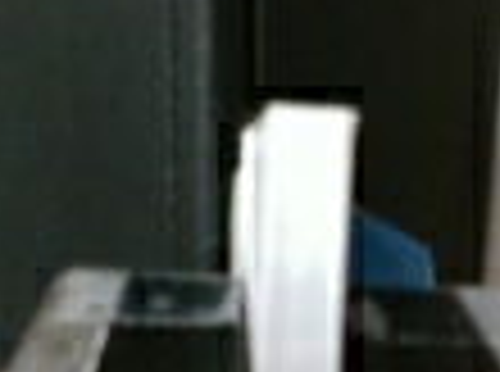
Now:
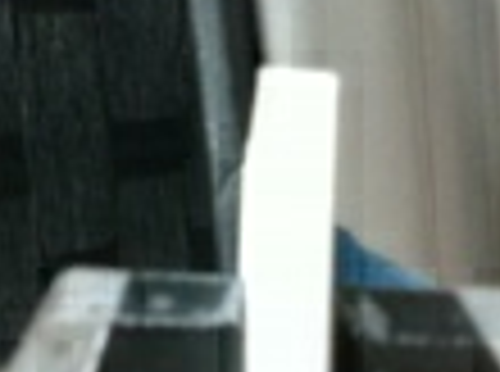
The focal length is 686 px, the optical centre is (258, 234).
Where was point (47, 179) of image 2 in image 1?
out of view
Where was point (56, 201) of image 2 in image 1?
out of view
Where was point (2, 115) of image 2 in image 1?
out of view
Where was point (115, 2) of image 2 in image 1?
out of view
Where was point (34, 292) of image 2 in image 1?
out of view
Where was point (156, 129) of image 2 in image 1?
out of view
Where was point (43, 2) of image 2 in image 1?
out of view
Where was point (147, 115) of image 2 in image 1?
out of view
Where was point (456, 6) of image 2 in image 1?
out of view
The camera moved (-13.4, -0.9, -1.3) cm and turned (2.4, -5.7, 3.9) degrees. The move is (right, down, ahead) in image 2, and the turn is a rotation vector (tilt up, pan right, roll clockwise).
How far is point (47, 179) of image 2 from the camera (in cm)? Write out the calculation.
Match in image 1: out of view, so can't triangulate
Depth ≈ 30.6 cm
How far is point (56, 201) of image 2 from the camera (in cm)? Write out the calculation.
Match in image 1: out of view, so can't triangulate
Depth ≈ 31.1 cm
